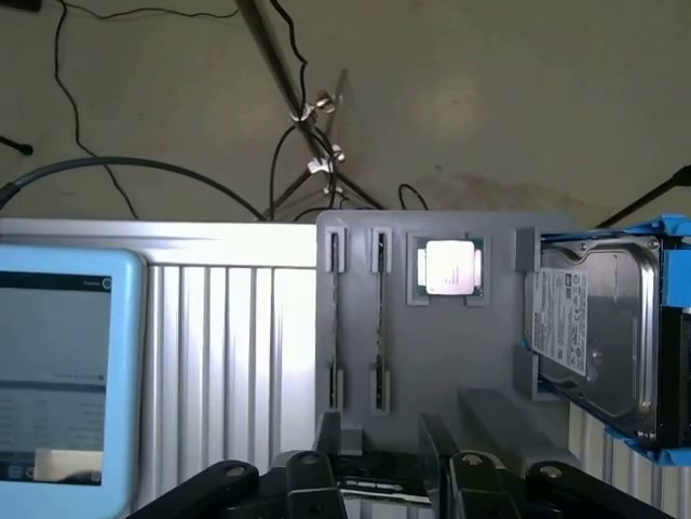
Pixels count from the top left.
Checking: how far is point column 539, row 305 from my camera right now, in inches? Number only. 12.1
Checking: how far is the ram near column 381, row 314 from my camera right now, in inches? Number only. 13.5
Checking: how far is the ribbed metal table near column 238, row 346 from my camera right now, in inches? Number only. 14.2
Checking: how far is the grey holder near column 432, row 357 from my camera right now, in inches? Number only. 13.6
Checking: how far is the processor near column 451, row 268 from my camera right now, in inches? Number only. 13.0
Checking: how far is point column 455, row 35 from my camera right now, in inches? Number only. 48.0
